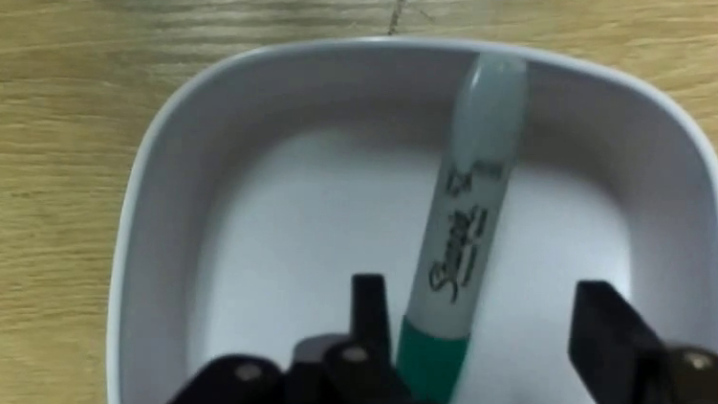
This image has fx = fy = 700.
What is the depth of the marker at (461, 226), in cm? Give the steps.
Actual size: about 2.0 cm
Edges: (428, 219), (493, 234)
Apparent size = sqrt((493 - 428)^2 + (234 - 219)^2) = 67 px
Distance = focal length * actual size / apparent size = 700 * 2.0 / 67 = 20.9 cm
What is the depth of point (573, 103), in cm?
22.1
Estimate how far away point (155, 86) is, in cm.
26.0
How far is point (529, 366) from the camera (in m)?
0.26
